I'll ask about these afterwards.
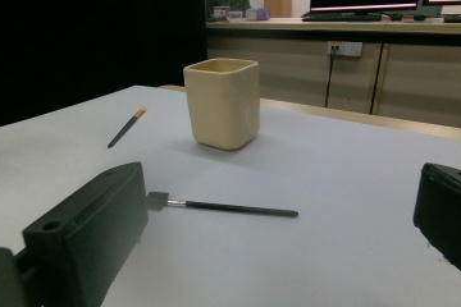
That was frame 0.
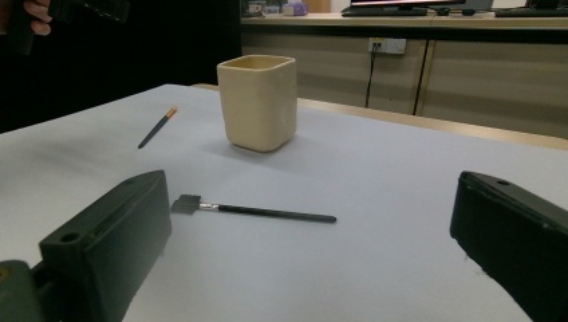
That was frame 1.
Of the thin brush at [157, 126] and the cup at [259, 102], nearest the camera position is the cup.
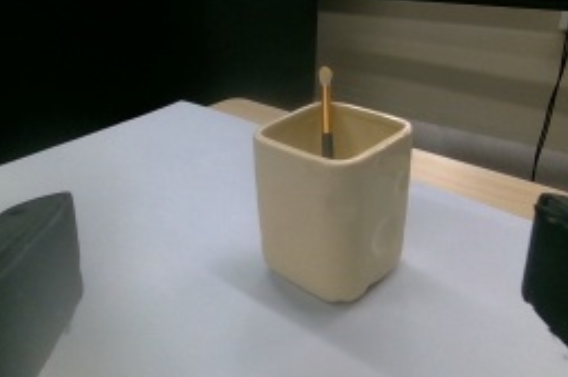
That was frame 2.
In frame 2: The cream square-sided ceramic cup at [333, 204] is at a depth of 280 millimetres.
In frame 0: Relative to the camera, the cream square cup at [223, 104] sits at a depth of 350 millimetres.
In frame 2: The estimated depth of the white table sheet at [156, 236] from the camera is 412 millimetres.
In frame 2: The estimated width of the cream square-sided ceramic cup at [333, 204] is 98 millimetres.
